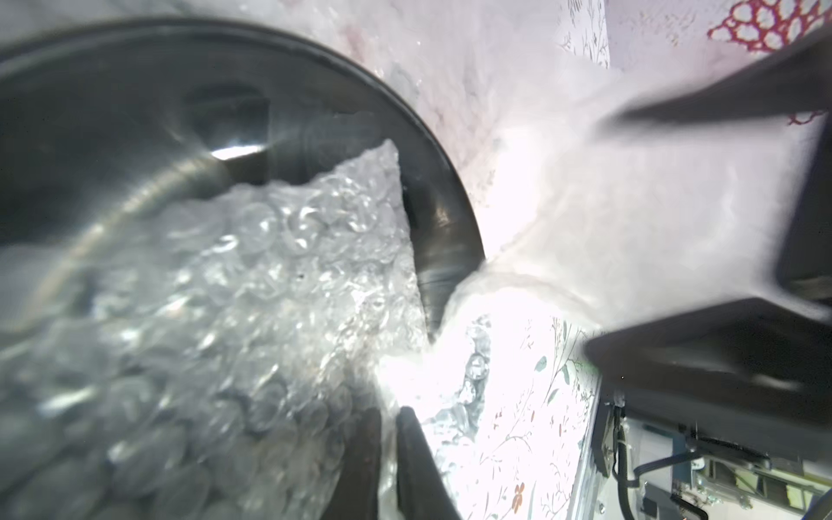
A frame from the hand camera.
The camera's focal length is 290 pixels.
Which gripper-frame move puts the fingers right at the black dinner plate at [135, 112] in cm?
left: 5.2 centimeters; up: 8.6 centimeters; forward: 0.1 centimeters
